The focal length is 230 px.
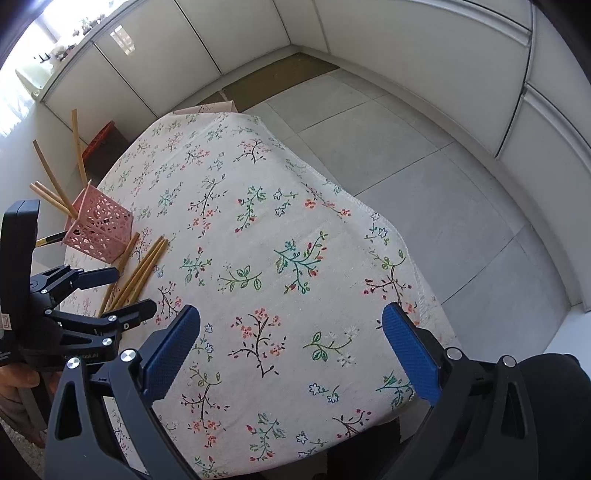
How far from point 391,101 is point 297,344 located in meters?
0.757

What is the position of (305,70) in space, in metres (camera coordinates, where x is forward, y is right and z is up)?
(0.804, 0.063, 0.776)

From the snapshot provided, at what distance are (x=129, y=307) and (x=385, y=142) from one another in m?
0.625

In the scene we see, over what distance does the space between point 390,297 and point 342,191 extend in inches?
5.26

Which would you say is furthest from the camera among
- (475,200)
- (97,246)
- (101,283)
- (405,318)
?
(475,200)

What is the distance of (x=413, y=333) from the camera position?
0.080 m

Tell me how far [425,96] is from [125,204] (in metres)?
0.737

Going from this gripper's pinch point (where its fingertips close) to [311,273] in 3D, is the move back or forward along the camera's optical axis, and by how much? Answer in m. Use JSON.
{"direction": "forward", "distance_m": 0.049}

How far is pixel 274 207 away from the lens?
0.215 meters

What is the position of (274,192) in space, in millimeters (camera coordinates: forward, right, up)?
(220, -16, 50)

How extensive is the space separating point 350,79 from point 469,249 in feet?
2.427

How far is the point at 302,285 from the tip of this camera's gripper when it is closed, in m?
0.048

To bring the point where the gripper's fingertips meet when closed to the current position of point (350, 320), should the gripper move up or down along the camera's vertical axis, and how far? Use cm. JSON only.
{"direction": "down", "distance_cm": 1.9}

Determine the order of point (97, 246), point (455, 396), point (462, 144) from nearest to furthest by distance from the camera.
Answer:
point (455, 396) → point (97, 246) → point (462, 144)

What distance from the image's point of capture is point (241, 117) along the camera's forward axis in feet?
1.066

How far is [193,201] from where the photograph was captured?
0.259m

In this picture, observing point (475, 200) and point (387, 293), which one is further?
point (475, 200)

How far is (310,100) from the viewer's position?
69.0 cm

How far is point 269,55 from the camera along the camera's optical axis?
0.889 m

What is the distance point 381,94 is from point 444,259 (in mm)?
588

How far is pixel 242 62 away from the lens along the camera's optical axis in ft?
2.840

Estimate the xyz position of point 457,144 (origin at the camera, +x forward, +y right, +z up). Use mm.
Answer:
(454, 453, 270)

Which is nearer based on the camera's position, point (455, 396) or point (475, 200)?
point (455, 396)

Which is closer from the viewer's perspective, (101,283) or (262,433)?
(262,433)

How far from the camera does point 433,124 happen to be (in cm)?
50.2

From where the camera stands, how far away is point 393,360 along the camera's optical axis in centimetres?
13.3

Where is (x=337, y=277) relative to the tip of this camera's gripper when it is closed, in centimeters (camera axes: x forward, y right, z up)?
(4.1, 3.3, 1.1)
